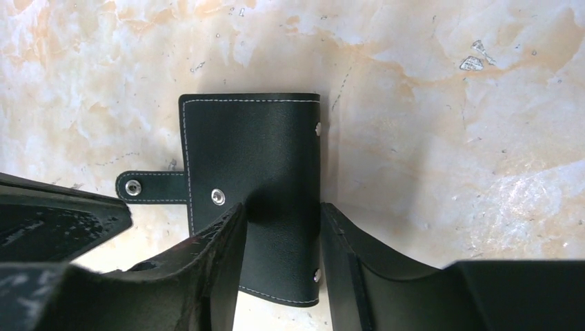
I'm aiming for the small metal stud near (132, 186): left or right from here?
Left.
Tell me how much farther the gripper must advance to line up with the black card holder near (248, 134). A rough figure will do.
1in.
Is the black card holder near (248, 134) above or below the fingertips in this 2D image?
Above.
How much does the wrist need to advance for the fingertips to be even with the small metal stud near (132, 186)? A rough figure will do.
1in.
